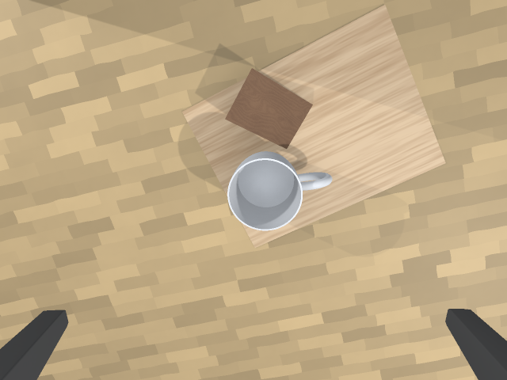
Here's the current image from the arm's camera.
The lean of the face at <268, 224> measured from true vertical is 1°.
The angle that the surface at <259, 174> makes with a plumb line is 90°.
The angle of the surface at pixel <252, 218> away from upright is 2°.
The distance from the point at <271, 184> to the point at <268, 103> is 107 mm.
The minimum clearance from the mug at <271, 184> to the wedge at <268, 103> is 10 mm.
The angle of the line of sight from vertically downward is 15°.
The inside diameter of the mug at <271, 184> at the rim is 80 mm.
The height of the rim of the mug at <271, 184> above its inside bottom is 71 mm.
